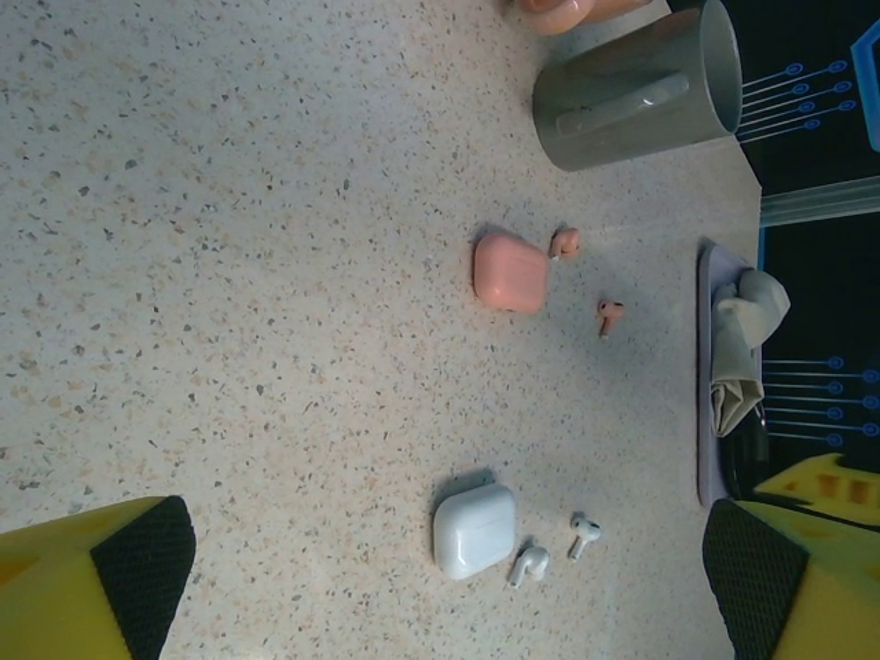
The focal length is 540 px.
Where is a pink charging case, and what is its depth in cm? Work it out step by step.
Location: (509, 270)
Edge pixels: (506, 310), (512, 234)
Apparent size = sqrt((512 - 506)**2 + (310 - 234)**2) = 76 px
Real size ~ 4.5 cm
Depth = focal length * real size / apparent size = 540 * 4.5 / 76 = 32.0 cm
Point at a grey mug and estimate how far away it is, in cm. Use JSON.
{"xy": [640, 96], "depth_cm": 29.4}
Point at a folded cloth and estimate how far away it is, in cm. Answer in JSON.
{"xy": [737, 352], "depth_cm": 57.7}
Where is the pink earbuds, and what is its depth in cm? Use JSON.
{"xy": [607, 315], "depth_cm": 43.3}
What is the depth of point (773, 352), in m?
0.814
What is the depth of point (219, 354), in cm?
21.1
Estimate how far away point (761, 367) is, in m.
0.740
